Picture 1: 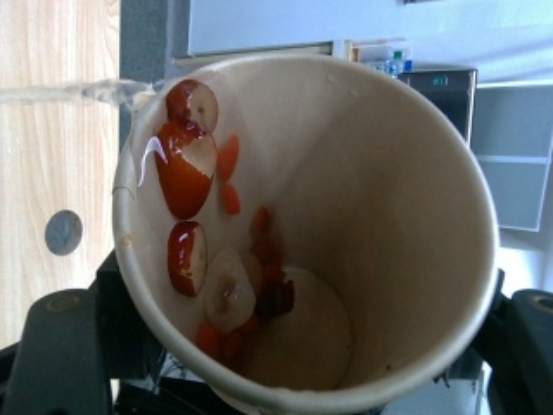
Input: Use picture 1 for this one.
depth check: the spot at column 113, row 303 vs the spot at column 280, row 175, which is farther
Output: spot at column 280, row 175
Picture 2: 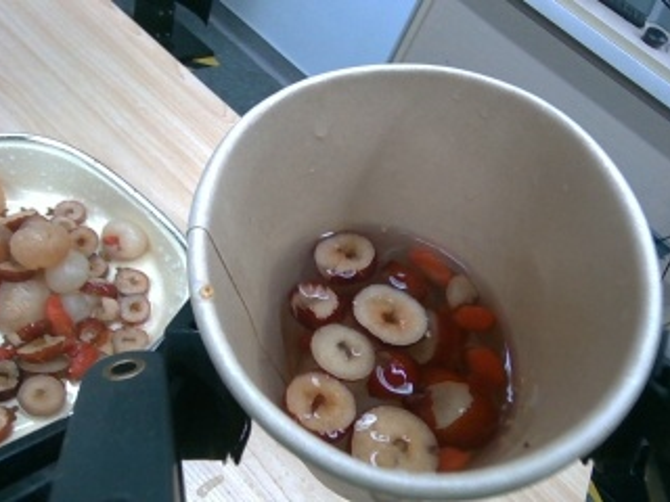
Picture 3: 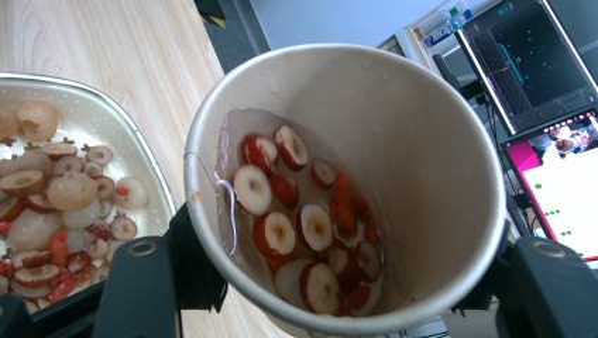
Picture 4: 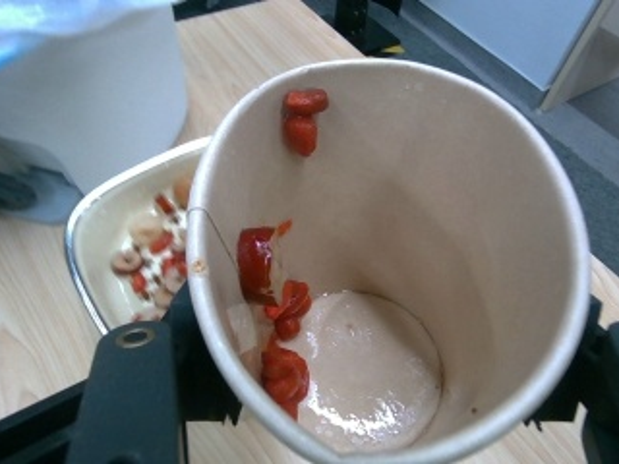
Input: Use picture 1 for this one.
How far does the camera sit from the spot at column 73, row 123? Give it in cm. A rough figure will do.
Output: 39
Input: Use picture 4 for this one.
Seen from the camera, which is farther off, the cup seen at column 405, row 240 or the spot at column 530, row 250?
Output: cup seen at column 405, row 240
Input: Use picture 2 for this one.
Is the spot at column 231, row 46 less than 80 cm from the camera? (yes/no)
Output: no
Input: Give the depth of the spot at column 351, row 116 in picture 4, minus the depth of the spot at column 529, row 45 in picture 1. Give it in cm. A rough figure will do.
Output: -124
